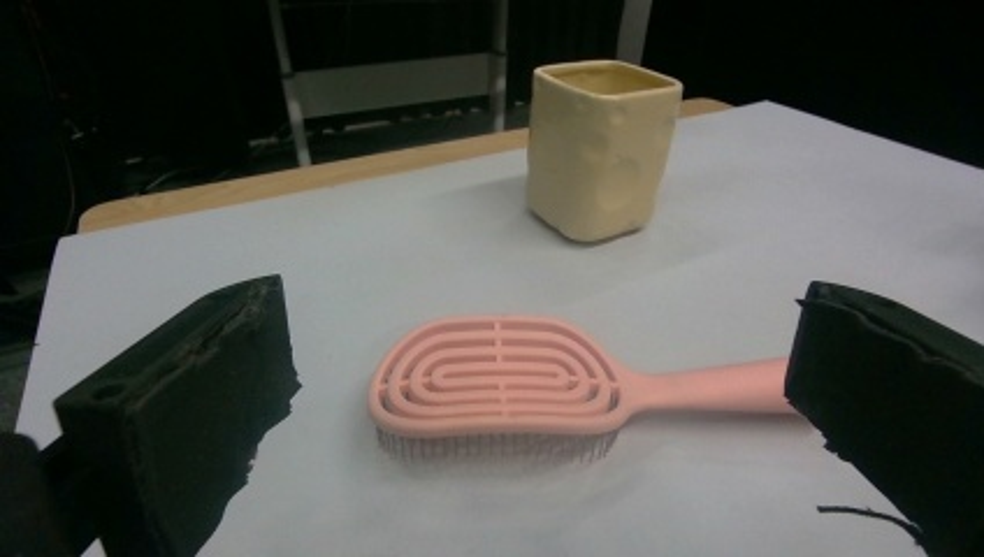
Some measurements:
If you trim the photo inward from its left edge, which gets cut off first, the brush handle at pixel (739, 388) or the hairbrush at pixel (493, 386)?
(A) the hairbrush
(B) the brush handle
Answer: (A)
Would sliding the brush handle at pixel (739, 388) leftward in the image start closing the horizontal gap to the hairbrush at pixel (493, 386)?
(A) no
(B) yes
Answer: (B)
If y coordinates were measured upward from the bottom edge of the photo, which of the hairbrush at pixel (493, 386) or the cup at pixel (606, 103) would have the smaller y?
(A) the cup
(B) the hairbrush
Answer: (B)
